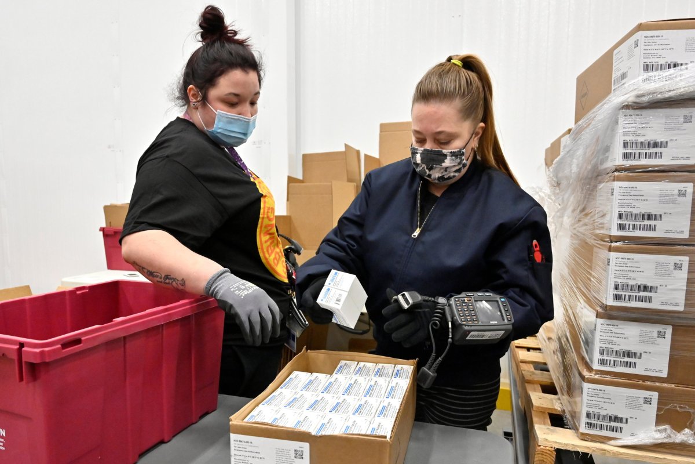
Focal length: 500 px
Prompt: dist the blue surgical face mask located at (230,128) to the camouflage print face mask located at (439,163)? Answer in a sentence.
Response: It comes to 495mm.

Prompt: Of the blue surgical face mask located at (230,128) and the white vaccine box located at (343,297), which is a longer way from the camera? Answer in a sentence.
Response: The blue surgical face mask sits farther back.

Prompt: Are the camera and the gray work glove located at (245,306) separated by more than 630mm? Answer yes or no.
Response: Yes

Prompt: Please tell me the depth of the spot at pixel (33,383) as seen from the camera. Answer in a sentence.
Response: The spot at pixel (33,383) sits about 674mm away.

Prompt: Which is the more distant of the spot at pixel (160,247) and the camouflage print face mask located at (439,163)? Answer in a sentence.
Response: I'd go with the camouflage print face mask located at (439,163).

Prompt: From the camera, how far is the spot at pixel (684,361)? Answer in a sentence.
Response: Its depth is about 1024mm.

